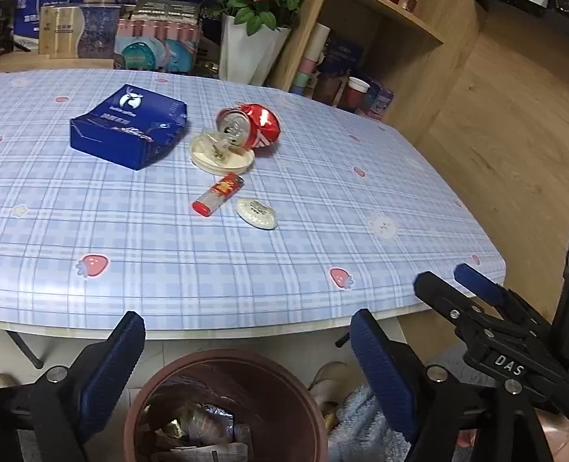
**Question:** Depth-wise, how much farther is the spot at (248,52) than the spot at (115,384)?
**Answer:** 56.0 centimeters

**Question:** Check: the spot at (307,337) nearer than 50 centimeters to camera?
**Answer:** Nope

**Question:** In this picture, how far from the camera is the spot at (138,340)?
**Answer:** 9.5 centimeters

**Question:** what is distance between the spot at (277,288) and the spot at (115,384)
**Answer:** 22.2 centimeters

